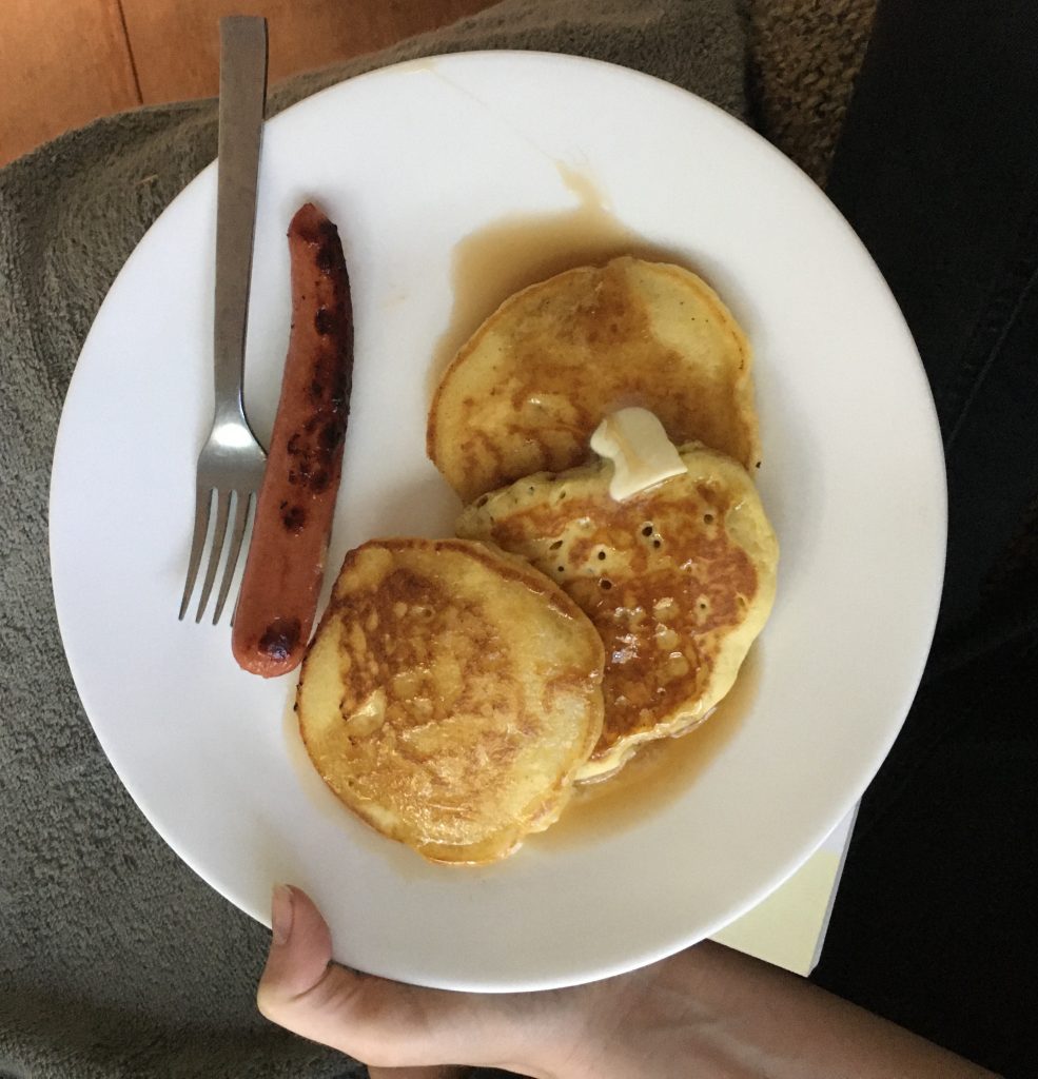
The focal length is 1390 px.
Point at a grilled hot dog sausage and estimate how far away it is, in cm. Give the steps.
Position in the image: (299, 458)
Edge pixels: (270, 675), (318, 210)
Apparent size = sqrt((318 - 270)^2 + (675 - 210)^2) = 467 px
True size: about 13.8 cm
Depth = focal length * true size / apparent size = 1390 * 13.8 / 467 = 41.1 cm
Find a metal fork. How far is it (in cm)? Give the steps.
Position in the image: (232, 291)
Edge pixels: (215, 624), (245, 19)
Apparent size = sqrt((245 - 215)^2 + (624 - 19)^2) = 606 px
True size: about 18.0 cm
Depth = focal length * true size / apparent size = 1390 * 18.0 / 606 = 41.3 cm
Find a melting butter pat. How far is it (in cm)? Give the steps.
Position in the image: (635, 451)
Edge pixels: (612, 413), (657, 484)
Apparent size = sqrt((657 - 612)^2 + (484 - 413)^2) = 84 px
True size: about 2.3 cm
Depth = focal length * true size / apparent size = 1390 * 2.3 / 84 = 38.1 cm
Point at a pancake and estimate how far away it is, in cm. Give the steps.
Position in the image: (648, 583)
Edge pixels: (581, 466), (717, 703)
Apparent size = sqrt((717 - 581)^2 + (703 - 466)^2) = 273 px
True size: about 7.9 cm
Depth = focal length * true size / apparent size = 1390 * 7.9 / 273 = 40.2 cm
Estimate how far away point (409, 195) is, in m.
0.42
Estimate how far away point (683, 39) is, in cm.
43.7
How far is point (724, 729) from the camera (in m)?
0.42
